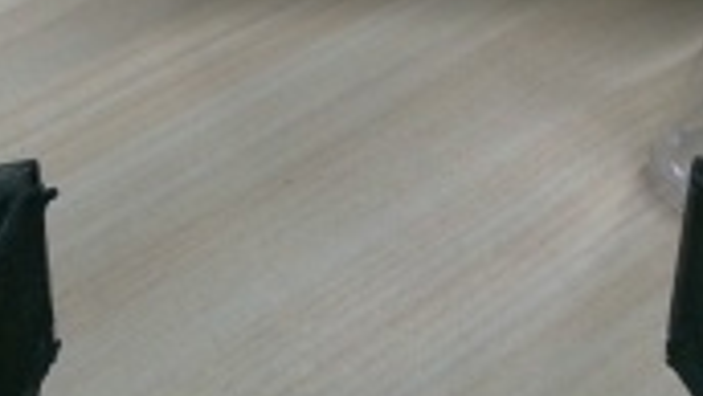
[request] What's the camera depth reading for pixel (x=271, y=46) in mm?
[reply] 190
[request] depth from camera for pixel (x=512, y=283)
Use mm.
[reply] 162
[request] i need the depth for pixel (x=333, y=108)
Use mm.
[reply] 181
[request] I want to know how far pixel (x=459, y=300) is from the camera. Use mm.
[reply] 159
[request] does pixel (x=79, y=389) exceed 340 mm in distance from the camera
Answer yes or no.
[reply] no
